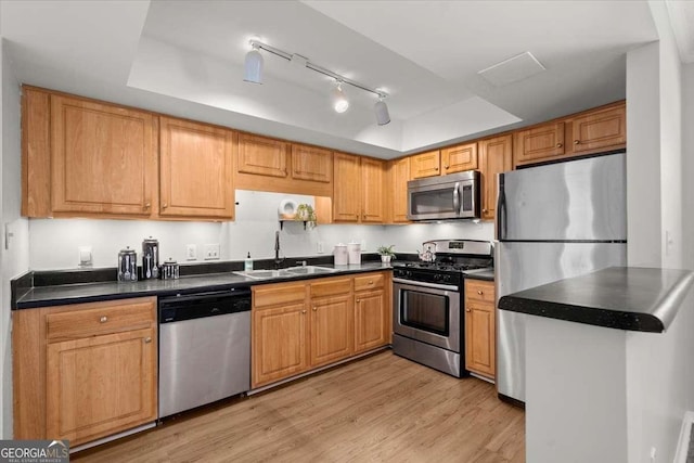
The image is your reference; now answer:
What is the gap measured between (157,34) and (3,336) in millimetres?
1960

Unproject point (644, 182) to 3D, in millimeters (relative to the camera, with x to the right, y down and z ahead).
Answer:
(1579, -259, 1743)

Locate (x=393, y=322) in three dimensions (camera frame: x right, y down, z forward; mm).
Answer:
(508, 1003, 3619)

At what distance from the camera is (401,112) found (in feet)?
11.8

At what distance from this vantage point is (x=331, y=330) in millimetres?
3168

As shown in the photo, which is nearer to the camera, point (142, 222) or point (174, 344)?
point (174, 344)

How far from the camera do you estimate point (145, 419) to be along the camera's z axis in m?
2.15

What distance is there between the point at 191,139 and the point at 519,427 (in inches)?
128

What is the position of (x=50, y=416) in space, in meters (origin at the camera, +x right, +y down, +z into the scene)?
(-1.67, 1.05, 1.85)

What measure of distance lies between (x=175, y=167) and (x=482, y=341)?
2949mm

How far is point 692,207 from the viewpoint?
2.33 m

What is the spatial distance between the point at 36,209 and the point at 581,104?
3.87m

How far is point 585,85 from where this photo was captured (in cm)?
219

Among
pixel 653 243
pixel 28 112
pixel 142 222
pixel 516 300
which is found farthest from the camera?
pixel 142 222

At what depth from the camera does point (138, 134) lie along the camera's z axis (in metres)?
2.44

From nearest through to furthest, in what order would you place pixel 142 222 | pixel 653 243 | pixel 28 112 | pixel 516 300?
1. pixel 516 300
2. pixel 653 243
3. pixel 28 112
4. pixel 142 222

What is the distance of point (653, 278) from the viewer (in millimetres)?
1180

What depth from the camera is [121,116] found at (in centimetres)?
237

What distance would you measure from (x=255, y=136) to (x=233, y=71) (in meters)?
0.60

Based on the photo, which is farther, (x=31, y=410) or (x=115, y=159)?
(x=115, y=159)

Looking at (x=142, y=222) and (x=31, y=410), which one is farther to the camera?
(x=142, y=222)

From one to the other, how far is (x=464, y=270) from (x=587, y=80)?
1.74 meters

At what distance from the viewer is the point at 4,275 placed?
5.41 ft
